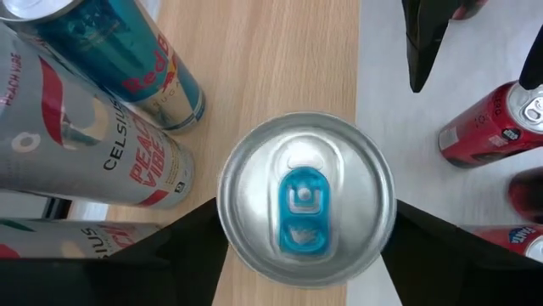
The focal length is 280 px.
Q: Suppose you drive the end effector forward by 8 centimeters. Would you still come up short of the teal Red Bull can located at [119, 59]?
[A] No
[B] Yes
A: [A]
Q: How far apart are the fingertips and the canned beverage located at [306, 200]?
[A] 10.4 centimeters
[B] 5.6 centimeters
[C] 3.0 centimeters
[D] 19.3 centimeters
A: [C]
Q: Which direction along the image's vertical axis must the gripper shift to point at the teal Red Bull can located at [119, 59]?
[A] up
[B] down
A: [A]
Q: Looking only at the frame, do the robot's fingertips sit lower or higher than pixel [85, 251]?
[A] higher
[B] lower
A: [A]
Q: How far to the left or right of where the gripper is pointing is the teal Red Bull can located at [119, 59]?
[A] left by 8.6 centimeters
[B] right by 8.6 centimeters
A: [A]
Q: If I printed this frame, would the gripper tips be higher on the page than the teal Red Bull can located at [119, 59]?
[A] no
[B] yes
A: [A]
